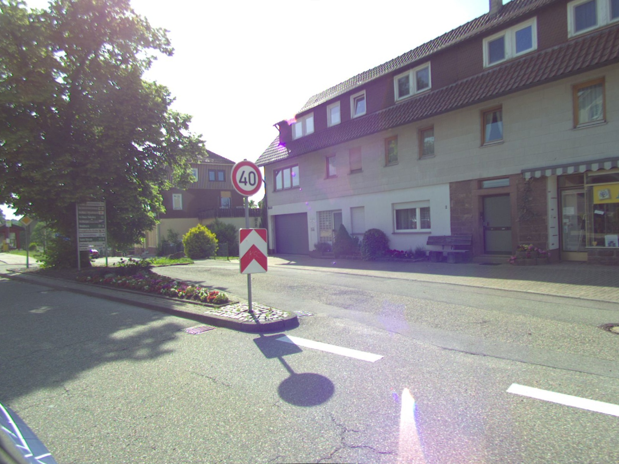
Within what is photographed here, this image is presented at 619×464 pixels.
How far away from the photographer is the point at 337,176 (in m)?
19.2

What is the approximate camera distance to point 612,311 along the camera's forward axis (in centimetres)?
614

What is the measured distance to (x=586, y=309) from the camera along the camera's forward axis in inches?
252

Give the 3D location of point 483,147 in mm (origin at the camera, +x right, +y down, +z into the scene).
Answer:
(6041, -2845, 13239)

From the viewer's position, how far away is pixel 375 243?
16.4m

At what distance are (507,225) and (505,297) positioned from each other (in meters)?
6.04

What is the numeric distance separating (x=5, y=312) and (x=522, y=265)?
44.6 feet

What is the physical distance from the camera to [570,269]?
34.4 feet

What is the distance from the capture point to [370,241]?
16420 millimetres

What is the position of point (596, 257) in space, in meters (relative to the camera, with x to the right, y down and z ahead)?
(8.12, 0.71, 10.75)

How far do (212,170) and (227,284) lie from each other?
37.5m

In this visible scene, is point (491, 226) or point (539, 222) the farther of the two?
point (491, 226)

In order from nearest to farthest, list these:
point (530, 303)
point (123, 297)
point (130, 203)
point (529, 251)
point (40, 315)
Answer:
point (530, 303)
point (40, 315)
point (123, 297)
point (529, 251)
point (130, 203)

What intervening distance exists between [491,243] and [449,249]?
152 centimetres

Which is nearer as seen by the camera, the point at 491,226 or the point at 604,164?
the point at 604,164

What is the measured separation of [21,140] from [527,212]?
17122mm

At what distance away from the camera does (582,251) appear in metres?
11.6

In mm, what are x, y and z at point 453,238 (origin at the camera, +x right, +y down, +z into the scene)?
(5299, 232, 14067)

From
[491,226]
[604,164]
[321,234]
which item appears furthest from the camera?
[321,234]

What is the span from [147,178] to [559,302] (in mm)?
14603

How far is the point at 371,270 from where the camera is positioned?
13833 mm

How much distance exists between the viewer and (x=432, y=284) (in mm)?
9904

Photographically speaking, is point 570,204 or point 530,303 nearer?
point 530,303
